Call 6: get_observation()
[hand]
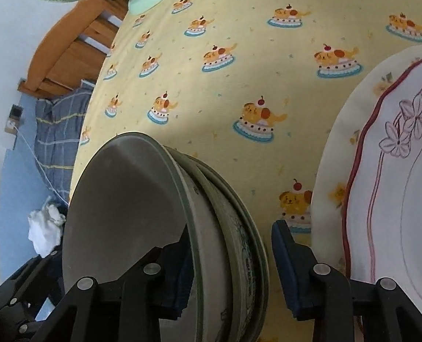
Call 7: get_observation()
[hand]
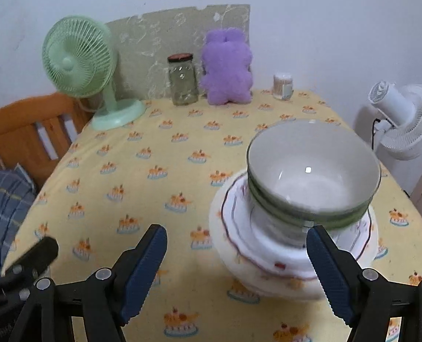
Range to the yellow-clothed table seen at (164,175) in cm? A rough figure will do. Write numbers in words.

thirty-nine centimetres

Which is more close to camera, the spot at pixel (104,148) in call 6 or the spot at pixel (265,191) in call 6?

the spot at pixel (104,148) in call 6

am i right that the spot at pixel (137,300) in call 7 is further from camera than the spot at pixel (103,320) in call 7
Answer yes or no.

yes

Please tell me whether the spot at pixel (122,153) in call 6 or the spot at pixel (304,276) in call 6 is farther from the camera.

the spot at pixel (122,153) in call 6

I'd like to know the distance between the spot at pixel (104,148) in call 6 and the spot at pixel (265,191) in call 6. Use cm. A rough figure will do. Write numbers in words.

eleven centimetres

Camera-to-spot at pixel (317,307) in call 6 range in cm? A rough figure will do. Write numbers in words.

six centimetres

